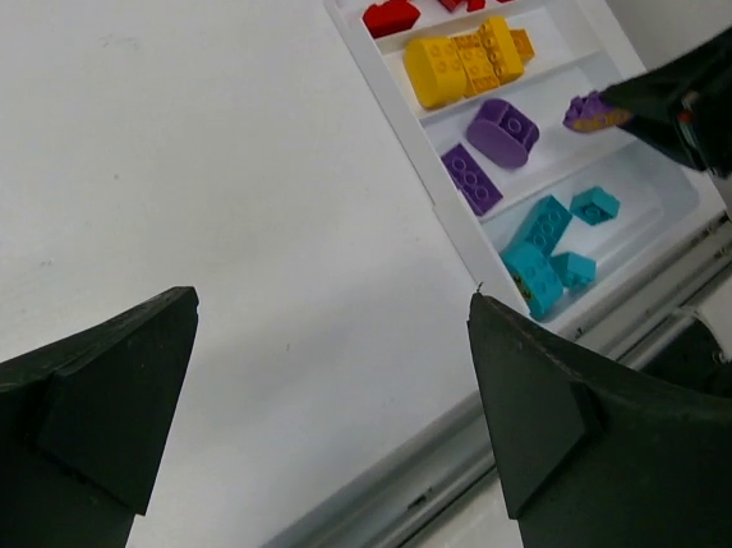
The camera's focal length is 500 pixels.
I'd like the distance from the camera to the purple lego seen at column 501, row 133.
17.4 inches.
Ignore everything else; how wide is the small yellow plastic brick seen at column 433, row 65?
Approximately 1.8 inches.
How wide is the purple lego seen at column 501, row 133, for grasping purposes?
Around 2.3 inches across.
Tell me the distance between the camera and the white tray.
It's 21.6 inches away.
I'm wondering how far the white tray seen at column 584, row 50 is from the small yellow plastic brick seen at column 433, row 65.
Estimated: 8.7 inches.
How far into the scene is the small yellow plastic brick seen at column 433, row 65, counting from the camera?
It's 17.3 inches away.
